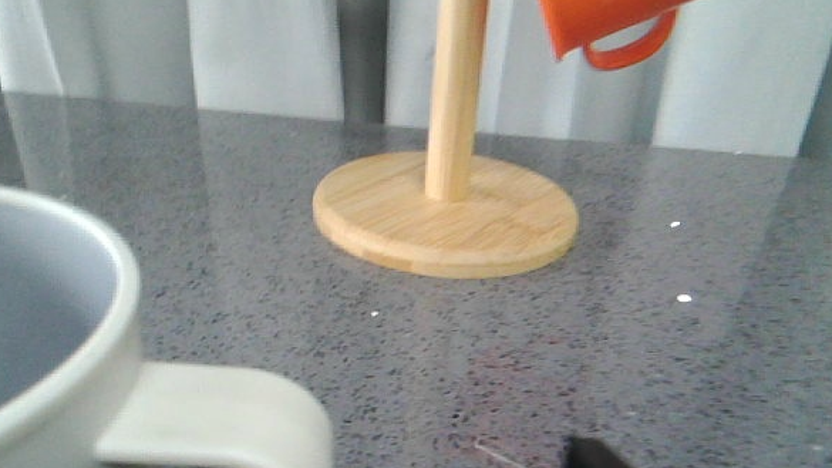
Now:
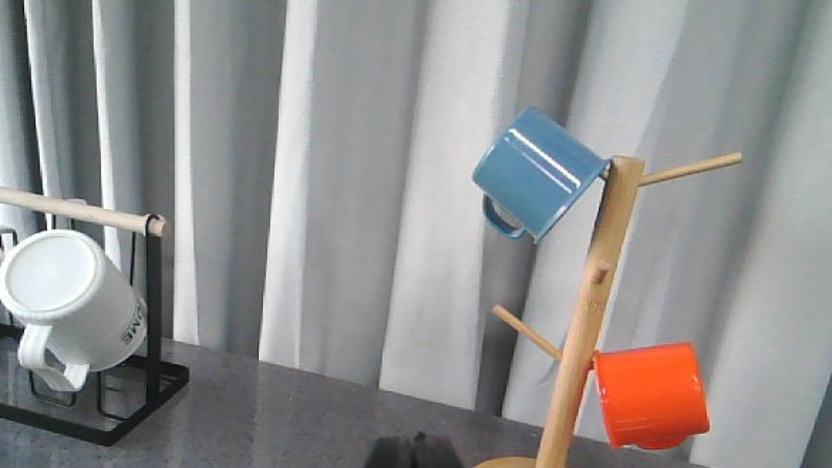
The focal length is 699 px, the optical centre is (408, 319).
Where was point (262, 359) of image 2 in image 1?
[7, 88]
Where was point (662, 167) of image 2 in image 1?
out of view
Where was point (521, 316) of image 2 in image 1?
out of view
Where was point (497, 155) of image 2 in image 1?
out of view
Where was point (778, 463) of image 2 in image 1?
[776, 127]
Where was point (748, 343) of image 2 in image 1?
out of view
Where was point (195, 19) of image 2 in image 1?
out of view
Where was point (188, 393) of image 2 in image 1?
out of view
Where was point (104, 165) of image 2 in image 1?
out of view
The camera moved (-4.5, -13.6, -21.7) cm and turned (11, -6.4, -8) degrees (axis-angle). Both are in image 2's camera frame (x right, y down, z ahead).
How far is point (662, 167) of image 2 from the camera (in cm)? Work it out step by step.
Same point in image 1: out of view, so can't triangulate
Depth ≈ 60.8 cm
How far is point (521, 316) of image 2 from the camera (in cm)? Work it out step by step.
Same point in image 1: out of view, so can't triangulate
Depth ≈ 71.2 cm
